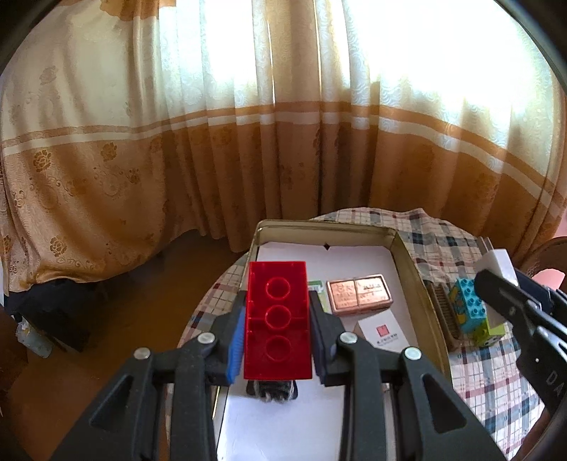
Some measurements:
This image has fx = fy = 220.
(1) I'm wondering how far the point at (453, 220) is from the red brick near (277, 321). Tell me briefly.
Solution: approx 61.3 cm
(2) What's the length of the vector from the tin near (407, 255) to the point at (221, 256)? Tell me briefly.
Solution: I get 107.4 cm.
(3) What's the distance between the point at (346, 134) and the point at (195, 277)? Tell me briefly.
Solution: It comes to 98.1 cm.
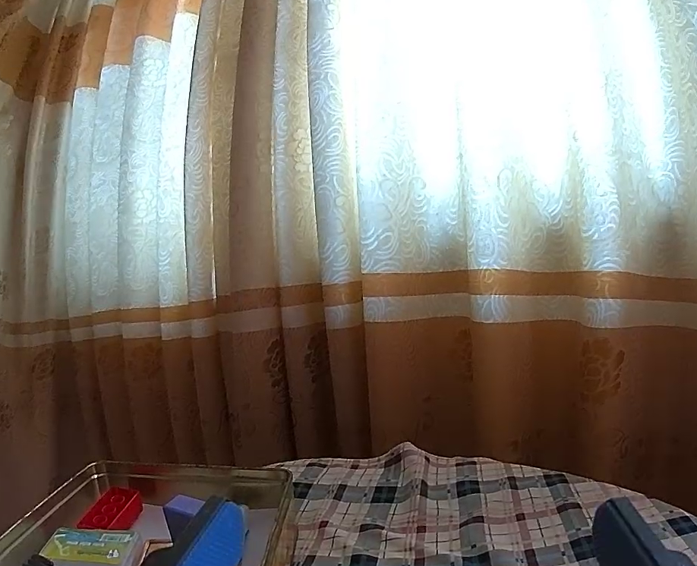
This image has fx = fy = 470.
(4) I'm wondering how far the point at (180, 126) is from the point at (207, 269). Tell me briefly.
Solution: approx 30.4 cm
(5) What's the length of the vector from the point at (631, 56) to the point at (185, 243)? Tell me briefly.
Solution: I get 76.1 cm.
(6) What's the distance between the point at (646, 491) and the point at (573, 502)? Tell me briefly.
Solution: It comes to 27.5 cm.
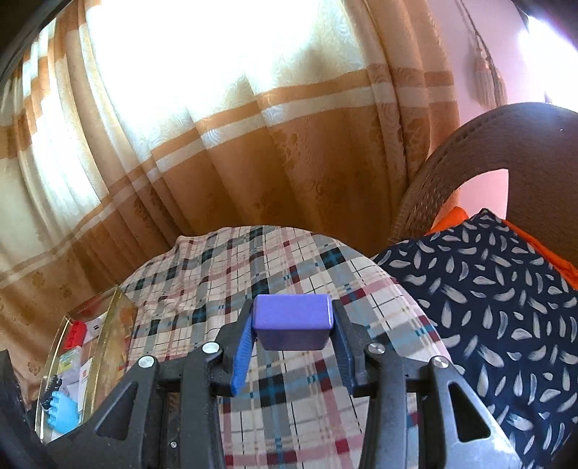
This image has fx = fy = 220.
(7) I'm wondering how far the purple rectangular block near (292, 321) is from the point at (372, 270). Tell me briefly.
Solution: approx 11.4 cm
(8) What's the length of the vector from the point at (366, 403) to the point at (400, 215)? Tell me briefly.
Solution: I get 28.6 cm.
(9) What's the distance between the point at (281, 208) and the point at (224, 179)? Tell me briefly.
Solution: It comes to 14.6 cm.
